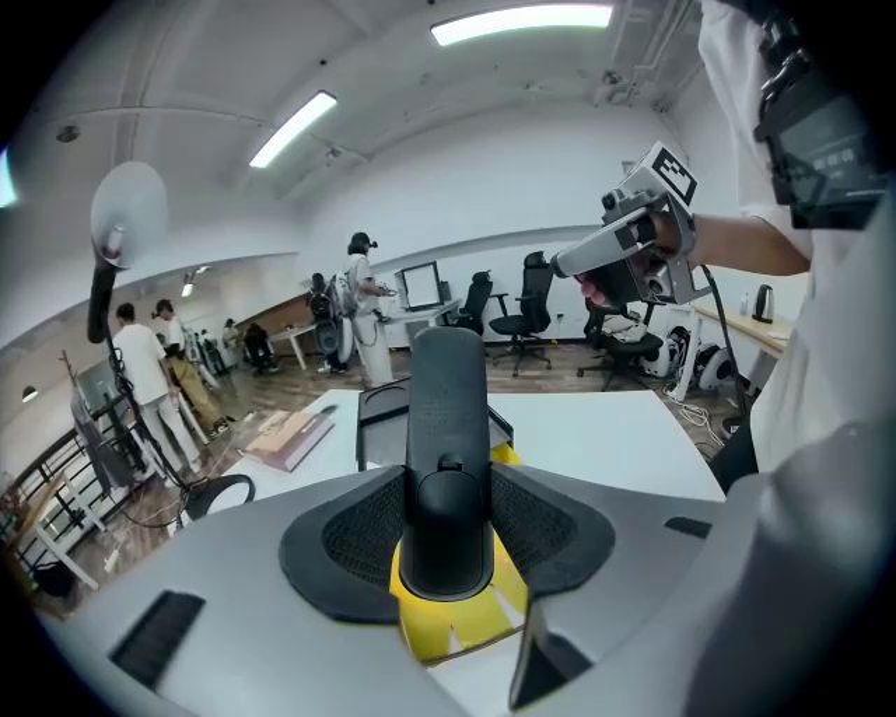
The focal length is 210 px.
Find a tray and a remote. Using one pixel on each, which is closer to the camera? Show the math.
Tray: pixel (378, 409), depth ≈ 35.9 cm
Remote: pixel (448, 420), depth ≈ 10.3 cm
Comparison: 10.3 < 35.9
Closer to the camera: remote
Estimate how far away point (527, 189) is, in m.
1.94
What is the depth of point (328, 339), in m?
2.71
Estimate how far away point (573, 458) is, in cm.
27.1
